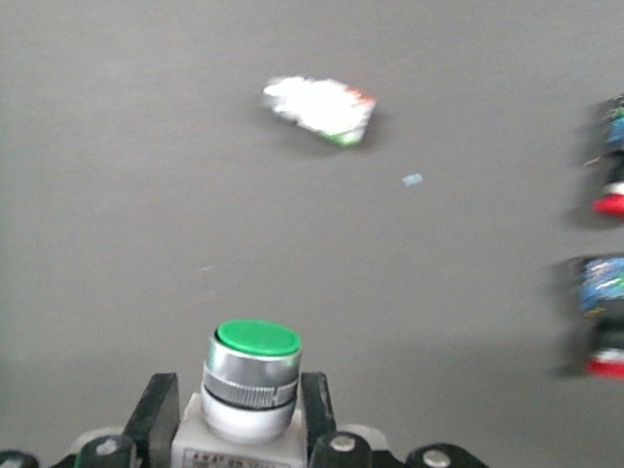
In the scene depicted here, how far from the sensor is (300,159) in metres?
0.374

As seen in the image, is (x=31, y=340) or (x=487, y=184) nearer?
(x=487, y=184)

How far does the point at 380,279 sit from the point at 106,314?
0.661 ft

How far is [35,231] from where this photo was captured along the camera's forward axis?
0.388m

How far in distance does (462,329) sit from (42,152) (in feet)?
1.072

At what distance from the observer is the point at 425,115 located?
36.7 centimetres

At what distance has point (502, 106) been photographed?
364 mm

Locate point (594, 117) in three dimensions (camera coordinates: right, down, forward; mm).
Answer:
(184, -76, 362)

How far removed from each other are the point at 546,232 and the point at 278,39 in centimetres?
22.3

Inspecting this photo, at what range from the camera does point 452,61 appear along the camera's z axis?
36.3 cm

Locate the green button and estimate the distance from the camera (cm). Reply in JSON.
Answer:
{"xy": [245, 406], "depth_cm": 14.4}

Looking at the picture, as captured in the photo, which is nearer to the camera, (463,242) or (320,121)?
(320,121)

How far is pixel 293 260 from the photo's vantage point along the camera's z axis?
380mm

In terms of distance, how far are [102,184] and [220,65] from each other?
12.1 cm

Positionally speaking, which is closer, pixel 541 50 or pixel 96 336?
pixel 541 50

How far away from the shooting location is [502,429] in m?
0.382

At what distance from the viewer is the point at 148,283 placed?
0.387 metres

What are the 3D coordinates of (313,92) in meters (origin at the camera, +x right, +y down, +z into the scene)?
(0.001, -0.090, 0.339)
